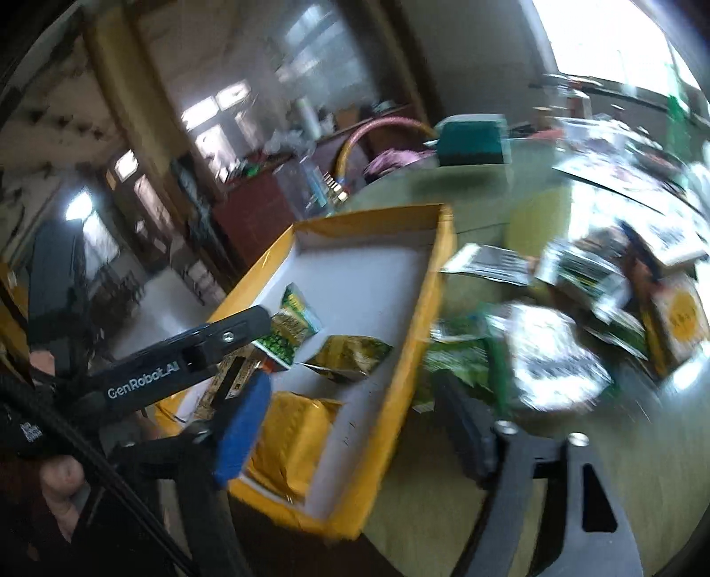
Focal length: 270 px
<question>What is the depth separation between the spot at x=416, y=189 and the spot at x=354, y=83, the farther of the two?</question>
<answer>Roughly 79.4 cm</answer>
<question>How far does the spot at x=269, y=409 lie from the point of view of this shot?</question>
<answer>Roughly 17.9 cm</answer>
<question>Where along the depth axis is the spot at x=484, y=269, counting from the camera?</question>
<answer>Roughly 21.5 cm</answer>
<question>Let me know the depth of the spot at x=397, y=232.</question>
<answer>Roughly 31.6 cm</answer>
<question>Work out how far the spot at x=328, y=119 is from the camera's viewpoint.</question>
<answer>Roughly 120.5 cm</answer>
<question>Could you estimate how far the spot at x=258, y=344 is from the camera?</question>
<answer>Roughly 22.3 cm</answer>
